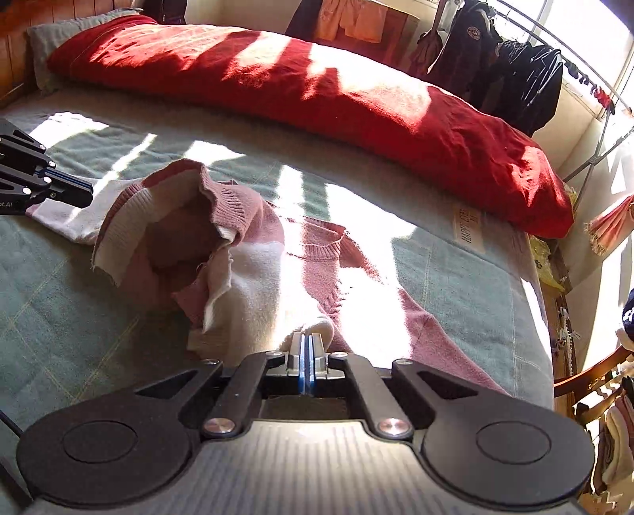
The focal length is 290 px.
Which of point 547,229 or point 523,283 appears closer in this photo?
point 523,283

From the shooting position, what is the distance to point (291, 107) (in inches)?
22.33

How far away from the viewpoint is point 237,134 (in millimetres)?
569

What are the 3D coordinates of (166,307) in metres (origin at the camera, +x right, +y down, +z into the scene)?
(-0.160, 0.040, 0.304)

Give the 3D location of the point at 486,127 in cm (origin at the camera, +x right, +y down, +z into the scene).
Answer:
(47.9, -38.9, 61.2)

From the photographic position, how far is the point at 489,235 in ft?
1.83

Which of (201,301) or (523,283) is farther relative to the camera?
(523,283)

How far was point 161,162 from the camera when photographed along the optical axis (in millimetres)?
475

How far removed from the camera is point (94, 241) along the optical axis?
326mm

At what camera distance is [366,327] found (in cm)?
35.2

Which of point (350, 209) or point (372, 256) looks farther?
point (350, 209)

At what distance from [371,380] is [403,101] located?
695 mm

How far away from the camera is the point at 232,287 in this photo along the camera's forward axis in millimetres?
252

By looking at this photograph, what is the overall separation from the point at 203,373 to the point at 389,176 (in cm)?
58.7

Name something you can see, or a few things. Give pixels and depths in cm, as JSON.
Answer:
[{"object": "sweater", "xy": [246, 269], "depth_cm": 26.3}]

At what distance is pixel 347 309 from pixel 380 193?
280 mm

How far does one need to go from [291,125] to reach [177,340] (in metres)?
0.54

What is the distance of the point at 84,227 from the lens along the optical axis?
345 millimetres
